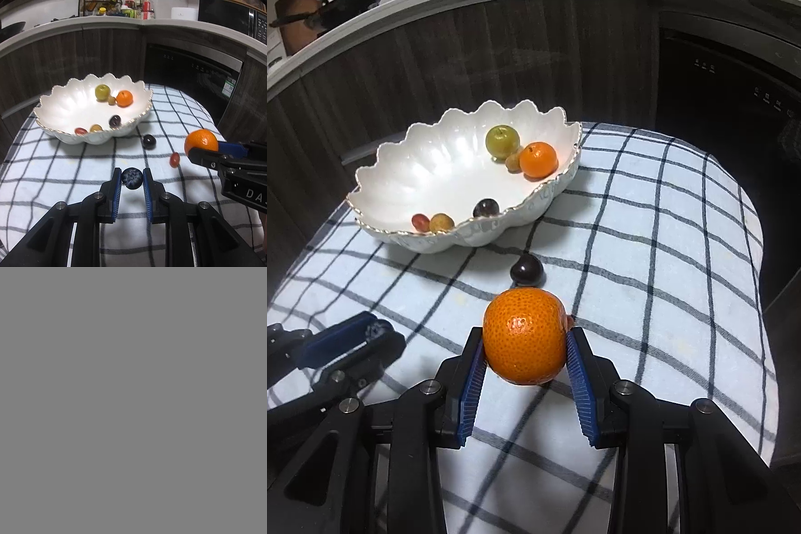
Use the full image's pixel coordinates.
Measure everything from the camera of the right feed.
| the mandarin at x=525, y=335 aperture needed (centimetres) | 3.5 |
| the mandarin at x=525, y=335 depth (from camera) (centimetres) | 10.3 |
